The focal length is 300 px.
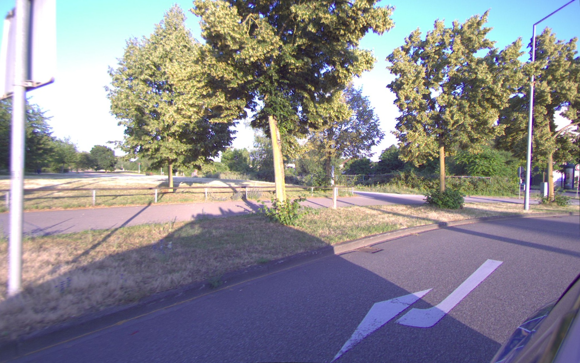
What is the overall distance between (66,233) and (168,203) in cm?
576

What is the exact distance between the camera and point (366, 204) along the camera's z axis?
1498 cm

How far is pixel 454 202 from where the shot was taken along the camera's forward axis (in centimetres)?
1417

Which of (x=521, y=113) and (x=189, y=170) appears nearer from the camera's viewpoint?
(x=189, y=170)

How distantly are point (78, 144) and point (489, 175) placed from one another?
7601 centimetres

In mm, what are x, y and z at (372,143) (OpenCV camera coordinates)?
(6250, -2414, 21684)

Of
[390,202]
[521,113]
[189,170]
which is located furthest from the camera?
[521,113]

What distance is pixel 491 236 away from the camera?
26.1 feet

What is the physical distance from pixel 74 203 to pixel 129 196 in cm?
311

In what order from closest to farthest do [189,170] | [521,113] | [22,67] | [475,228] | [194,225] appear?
[22,67] < [194,225] < [475,228] < [189,170] < [521,113]

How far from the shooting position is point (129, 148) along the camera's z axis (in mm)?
14044

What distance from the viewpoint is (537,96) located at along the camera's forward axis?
17098mm

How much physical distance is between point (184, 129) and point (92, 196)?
4.85 m

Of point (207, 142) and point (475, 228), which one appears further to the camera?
point (207, 142)

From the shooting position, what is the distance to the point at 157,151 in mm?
13835

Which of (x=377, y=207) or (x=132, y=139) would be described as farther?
(x=377, y=207)

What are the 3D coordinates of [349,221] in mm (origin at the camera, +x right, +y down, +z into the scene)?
(2023, 1337, 9543)

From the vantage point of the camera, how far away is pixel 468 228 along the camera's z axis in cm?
920

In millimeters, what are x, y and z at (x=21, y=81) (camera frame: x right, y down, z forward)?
(-2903, -1013, 3288)

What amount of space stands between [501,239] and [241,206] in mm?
8800

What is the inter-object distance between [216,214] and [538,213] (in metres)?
14.5

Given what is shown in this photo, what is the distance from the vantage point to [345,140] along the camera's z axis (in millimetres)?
19987

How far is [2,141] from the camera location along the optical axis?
91.7ft
